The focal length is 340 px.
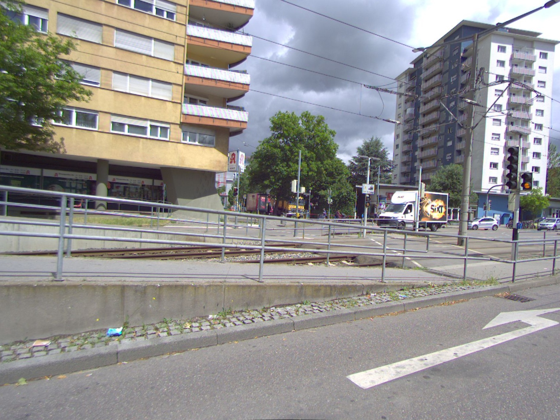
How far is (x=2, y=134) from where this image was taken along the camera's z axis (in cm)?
1742

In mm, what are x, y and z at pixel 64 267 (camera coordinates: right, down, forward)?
(-2619, 677, 4282)

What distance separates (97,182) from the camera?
24.2 m

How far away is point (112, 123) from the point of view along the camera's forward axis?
2399cm

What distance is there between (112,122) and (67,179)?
5.78m

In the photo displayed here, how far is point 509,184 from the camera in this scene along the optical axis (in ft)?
36.3

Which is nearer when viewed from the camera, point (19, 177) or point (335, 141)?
point (19, 177)

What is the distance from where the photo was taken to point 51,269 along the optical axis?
4166 mm

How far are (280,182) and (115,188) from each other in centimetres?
1450

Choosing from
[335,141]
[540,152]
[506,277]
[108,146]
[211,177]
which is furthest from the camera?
[540,152]

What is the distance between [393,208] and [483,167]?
5121cm

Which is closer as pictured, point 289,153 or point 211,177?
point 211,177

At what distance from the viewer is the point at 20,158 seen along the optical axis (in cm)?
2434

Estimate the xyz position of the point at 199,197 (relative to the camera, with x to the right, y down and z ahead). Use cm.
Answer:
(-632, -94, 2739)

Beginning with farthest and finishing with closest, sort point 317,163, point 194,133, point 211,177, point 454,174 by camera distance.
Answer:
point 454,174
point 317,163
point 211,177
point 194,133

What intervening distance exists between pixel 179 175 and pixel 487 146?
6359 cm

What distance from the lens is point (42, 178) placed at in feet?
82.8

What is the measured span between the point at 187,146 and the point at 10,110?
427 inches

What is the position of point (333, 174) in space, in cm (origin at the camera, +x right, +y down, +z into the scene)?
(1051, -665, 6702)

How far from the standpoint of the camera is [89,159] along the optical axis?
87.2 ft

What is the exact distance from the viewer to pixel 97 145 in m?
23.3

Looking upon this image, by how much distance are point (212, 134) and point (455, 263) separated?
21.8 metres

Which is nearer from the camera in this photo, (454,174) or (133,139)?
(133,139)
